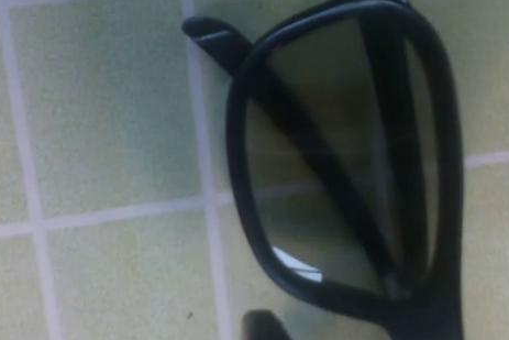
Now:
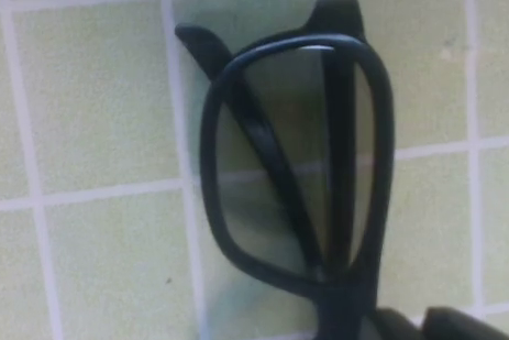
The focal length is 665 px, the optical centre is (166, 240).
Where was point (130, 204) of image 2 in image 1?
[145, 227]
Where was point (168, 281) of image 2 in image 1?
[189, 315]
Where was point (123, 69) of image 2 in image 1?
[136, 72]
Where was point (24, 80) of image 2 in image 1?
[22, 87]
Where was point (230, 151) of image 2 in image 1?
[261, 164]
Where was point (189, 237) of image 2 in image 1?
[215, 264]
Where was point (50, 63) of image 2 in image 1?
[51, 66]
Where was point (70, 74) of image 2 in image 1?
[75, 78]
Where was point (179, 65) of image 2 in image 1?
[201, 66]
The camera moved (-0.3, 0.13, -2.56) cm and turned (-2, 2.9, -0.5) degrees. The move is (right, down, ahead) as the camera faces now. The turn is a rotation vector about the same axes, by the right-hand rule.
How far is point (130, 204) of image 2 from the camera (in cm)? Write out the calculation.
Match in image 1: (145, 227)
Lens distortion: small
Without the rotation = (145, 227) rotated by (2, -2.9, 0.5) degrees = (111, 203)
Parallax in x = 111 - 130 = -19 px
Pixels from centre = 111 - 166 = -55 px
Depth = (focal length * move right - pixels from centre * move ahead) / parallax = (665 * (-0.3) - (-55) * (-2.56)) / (-19) = (-199.5 - 140.8) / (-19) = -340.3 / (-19) = 17.9 cm
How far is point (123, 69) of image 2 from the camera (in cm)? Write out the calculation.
Match in image 1: (136, 72)
Lens distortion: small
Without the rotation = (136, 72) rotated by (2, -2.9, 0.5) degrees = (103, 46)
Parallax in y = 46 - 69 = -23 px
Pixels from centre = 46 - 240 = -194 px
Depth = (focal length * move down - pixels from centre * move ahead) / parallax = (665 * 0.13 - (-194) * (-2.56)) / (-23) = (86.45 - 496.64) / (-23) = -410.19 / (-23) = 17.8 cm
